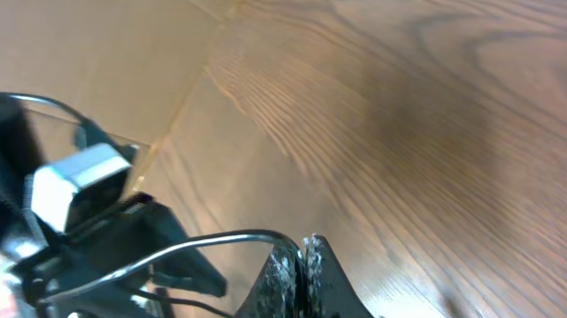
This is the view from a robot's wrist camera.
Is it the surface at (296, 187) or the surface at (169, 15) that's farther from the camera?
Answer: The surface at (169, 15).
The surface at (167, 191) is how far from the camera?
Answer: 796 millimetres.
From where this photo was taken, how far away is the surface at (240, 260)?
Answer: 544 millimetres.
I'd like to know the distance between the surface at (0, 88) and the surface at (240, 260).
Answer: 622 millimetres.
